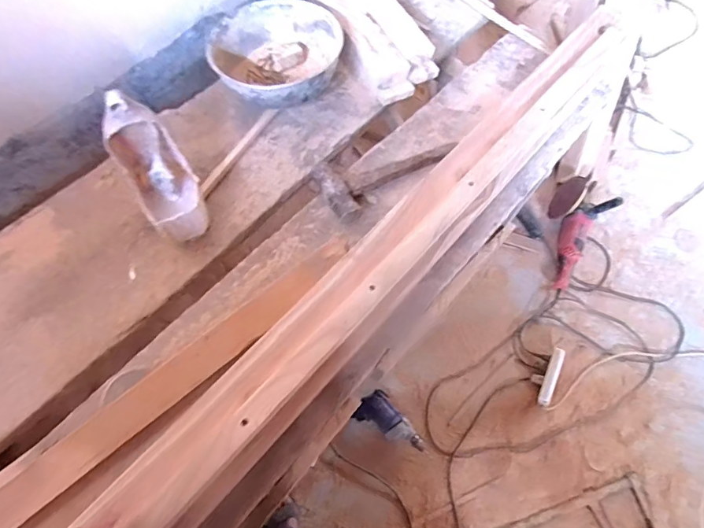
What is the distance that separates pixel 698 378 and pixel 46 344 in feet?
6.315

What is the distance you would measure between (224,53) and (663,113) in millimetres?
1985

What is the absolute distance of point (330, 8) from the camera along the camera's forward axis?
3.490 ft

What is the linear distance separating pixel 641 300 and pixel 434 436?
0.964m

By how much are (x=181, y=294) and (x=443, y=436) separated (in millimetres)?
965

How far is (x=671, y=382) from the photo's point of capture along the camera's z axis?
60.24 inches

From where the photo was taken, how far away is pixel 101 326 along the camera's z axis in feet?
2.538

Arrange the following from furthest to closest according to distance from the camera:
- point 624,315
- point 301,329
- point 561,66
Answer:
1. point 624,315
2. point 561,66
3. point 301,329

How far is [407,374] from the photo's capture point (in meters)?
1.464

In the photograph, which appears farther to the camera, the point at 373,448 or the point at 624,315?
the point at 624,315

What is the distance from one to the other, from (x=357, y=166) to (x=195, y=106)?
1.215ft

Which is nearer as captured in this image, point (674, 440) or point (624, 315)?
point (674, 440)

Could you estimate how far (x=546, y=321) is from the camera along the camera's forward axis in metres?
1.612

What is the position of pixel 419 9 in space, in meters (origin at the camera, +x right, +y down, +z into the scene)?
(0.166, -0.621, 1.179)

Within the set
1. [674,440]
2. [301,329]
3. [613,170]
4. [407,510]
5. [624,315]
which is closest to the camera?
[301,329]

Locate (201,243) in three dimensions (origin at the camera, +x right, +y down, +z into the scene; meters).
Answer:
(-0.280, -0.034, 0.853)

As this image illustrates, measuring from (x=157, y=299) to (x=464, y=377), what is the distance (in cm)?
103.2

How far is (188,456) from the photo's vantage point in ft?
1.952

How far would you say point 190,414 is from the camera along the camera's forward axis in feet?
2.104

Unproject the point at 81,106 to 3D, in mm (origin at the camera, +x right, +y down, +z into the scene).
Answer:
(-567, -324, 990)

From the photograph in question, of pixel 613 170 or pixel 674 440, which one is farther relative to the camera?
pixel 613 170

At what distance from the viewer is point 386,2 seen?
1.071 metres

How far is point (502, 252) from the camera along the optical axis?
5.615 feet
